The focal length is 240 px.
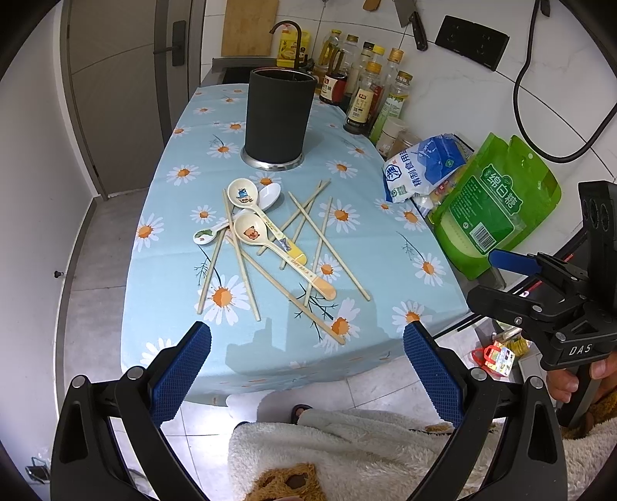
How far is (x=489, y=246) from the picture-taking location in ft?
0.96

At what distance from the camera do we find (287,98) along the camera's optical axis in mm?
290

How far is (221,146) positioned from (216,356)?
0.39 metres

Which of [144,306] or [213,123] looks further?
[213,123]

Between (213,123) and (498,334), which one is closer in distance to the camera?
(213,123)

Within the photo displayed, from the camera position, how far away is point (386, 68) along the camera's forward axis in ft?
1.36

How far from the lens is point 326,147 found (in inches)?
18.56

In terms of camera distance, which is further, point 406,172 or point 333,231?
point 406,172

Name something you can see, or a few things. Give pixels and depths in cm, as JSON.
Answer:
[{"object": "black cylindrical holder", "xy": [277, 116], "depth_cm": 31.3}, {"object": "blue-white salt bag", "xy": [424, 166], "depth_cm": 38.2}, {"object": "white spoon", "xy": [272, 195], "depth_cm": 32.4}, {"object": "daisy tablecloth", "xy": [174, 216], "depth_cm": 29.8}, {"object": "small green-patterned spoon", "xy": [204, 236], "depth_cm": 27.4}, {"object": "green sugar bag", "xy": [498, 204], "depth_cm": 26.9}]

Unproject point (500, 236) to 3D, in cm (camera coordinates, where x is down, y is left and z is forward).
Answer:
(-3.2, -28.7, 27.4)

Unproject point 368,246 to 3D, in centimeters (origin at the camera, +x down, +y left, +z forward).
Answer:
(-1.7, -8.3, 33.4)

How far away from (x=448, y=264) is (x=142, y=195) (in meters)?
1.88

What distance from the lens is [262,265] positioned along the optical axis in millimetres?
284

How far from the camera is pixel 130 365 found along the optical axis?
0.18 meters

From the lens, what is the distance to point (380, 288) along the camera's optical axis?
0.30 metres

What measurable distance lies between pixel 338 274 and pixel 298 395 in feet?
3.00

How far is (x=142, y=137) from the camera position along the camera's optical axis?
42.94 inches

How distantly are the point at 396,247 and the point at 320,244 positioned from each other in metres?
0.12
